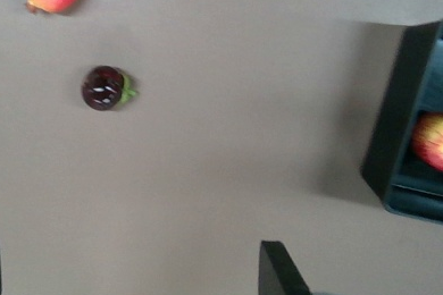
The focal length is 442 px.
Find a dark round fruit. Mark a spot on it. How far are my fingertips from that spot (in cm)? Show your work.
Where the fingertips would meet: at (129, 264), depth ~ 16.4 cm
Dark round fruit: at (105, 88), depth ~ 58.3 cm
Forward = object depth - fingertip depth = 58.3 - 16.4 = 41.9 cm
Right of the fingertips ~ -5.8 cm
Down from the fingertips ~ -7.5 cm
Straight-line distance = sqrt(forward**2 + right**2 + down**2) = sqrt(41.9**2 + (-5.8)**2 + (-7.5)**2) = 43.0 cm
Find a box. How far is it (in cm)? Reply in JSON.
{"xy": [390, 127], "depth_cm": 56.3}
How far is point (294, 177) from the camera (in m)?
0.634
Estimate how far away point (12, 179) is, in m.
0.664
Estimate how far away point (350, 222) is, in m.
0.639
